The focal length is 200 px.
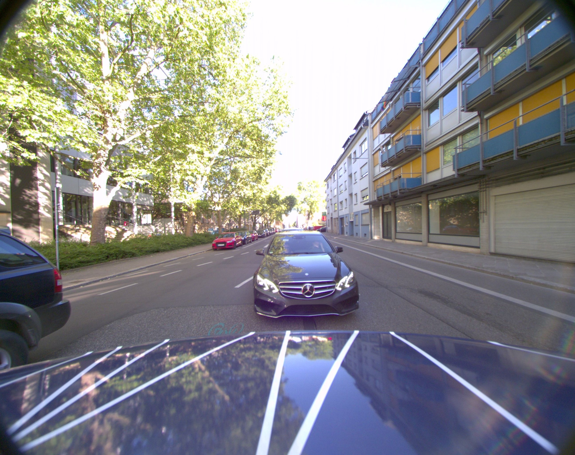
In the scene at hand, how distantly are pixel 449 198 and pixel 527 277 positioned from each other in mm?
6283

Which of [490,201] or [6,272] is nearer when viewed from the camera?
[6,272]

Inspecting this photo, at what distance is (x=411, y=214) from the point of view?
16.8m

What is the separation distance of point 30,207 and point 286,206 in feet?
183

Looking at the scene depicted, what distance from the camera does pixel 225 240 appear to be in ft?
52.6

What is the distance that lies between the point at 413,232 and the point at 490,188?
847 cm

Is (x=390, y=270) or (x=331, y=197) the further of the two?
(x=331, y=197)

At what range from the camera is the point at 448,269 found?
26.0ft

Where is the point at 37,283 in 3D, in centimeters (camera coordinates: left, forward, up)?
(286, 230, -61)

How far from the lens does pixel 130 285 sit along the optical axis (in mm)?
6729

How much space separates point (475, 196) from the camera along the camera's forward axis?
10.1 meters

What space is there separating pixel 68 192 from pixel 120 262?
16831 millimetres

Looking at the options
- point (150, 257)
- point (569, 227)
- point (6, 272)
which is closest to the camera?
point (6, 272)

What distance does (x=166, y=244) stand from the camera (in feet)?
48.2

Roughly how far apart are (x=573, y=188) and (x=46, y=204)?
26.6 metres

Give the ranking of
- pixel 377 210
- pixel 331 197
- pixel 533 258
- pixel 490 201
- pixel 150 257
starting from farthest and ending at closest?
pixel 331 197
pixel 377 210
pixel 150 257
pixel 490 201
pixel 533 258

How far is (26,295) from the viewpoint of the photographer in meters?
2.17

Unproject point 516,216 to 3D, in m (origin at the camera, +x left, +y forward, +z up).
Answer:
(-8.83, 7.82, 0.52)

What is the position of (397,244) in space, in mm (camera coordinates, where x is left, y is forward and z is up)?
(-8495, 15746, -1180)

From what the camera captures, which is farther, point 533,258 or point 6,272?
point 533,258

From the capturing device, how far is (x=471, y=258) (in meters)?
9.13

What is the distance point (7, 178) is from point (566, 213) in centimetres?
2620

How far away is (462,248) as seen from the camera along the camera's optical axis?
1030 centimetres
